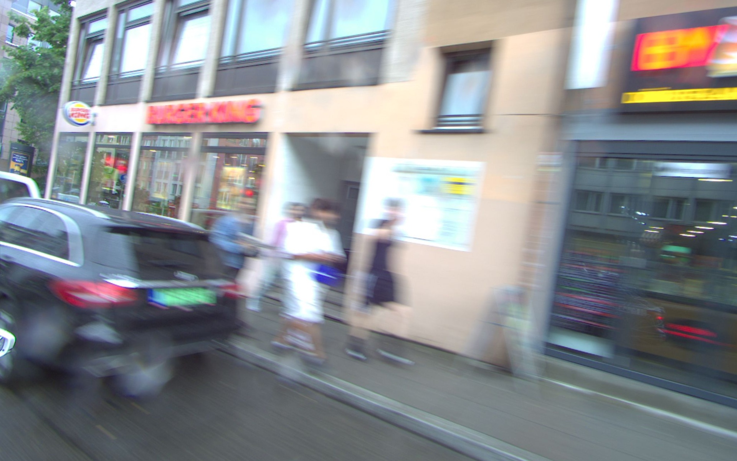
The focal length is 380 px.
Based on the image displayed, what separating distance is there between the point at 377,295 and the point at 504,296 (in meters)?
1.46

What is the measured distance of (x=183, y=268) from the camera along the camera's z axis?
3375 mm

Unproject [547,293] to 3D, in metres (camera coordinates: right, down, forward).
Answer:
(2.12, 0.61, 4.52)

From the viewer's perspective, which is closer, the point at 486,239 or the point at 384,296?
the point at 384,296

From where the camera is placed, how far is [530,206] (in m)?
4.64

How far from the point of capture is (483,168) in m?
4.98

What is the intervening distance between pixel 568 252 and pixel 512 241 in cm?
63

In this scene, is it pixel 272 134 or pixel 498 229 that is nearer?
pixel 498 229

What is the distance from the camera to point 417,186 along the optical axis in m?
5.44

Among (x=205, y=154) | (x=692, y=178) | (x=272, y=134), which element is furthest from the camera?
(x=205, y=154)

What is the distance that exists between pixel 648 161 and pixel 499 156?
158 cm

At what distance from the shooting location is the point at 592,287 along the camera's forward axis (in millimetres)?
4336

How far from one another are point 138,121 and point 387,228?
8541mm

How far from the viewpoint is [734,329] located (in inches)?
184

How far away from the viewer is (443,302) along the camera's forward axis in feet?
16.9

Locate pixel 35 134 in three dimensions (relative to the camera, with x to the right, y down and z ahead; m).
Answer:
(-26.22, -8.00, 29.66)

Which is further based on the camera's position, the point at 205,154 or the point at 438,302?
the point at 205,154

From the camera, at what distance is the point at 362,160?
844 centimetres

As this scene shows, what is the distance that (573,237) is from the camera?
4.51 metres

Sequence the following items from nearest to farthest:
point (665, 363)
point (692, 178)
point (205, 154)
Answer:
point (692, 178) < point (665, 363) < point (205, 154)

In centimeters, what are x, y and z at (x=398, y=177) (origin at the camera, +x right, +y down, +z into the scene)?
(42, -90, 560)

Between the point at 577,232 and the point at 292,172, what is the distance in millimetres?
4955

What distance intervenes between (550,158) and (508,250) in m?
1.15
